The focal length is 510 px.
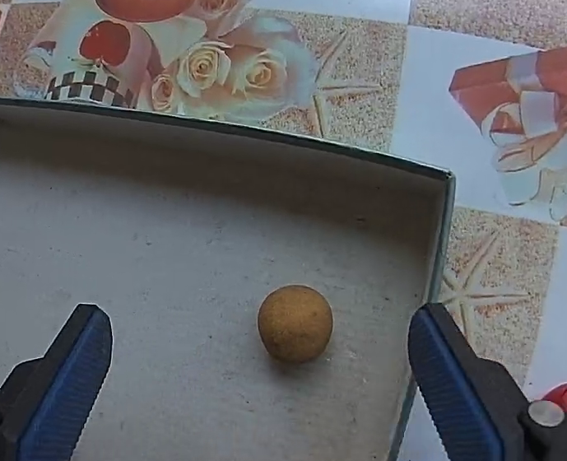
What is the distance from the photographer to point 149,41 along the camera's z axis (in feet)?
0.652

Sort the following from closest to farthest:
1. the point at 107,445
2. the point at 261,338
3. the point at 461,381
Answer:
the point at 461,381, the point at 261,338, the point at 107,445

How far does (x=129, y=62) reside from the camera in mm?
201

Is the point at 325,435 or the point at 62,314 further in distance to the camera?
the point at 62,314

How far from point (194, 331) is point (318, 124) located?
0.089 meters

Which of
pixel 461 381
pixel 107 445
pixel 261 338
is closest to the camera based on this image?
pixel 461 381

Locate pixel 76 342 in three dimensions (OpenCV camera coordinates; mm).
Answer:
(-42, 24, 97)

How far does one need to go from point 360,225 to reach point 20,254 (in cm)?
14.8

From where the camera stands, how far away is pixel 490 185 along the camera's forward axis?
16.7cm

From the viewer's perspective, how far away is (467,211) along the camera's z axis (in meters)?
0.169

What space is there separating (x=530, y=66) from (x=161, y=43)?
148 mm

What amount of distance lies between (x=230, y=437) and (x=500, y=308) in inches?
4.28

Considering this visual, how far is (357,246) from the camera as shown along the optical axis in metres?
0.174

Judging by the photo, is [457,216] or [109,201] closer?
[457,216]

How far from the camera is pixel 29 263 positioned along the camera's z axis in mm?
203

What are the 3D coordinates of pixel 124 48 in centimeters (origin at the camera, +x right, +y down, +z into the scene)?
(-6.9, -7.8, 20.1)

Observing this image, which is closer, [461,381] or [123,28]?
[461,381]

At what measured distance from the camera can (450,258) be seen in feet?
0.557

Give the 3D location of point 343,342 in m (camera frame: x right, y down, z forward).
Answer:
(0.021, 0.039, 0.173)

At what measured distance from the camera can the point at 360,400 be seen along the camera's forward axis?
17.1 centimetres

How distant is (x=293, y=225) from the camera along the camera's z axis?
179 millimetres

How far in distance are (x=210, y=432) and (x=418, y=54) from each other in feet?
0.530

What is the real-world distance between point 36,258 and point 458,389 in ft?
0.595
